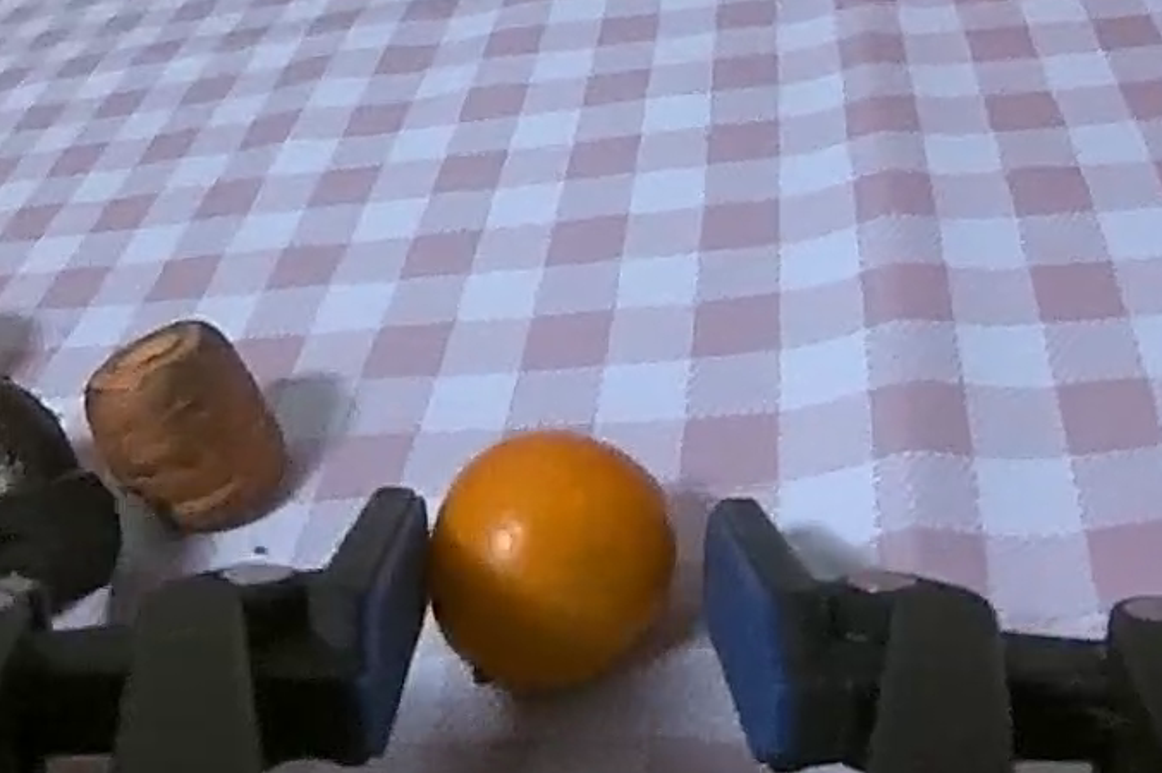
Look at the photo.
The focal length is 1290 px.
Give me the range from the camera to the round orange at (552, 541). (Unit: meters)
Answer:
0.135 m
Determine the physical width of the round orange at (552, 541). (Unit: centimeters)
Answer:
2.7 cm
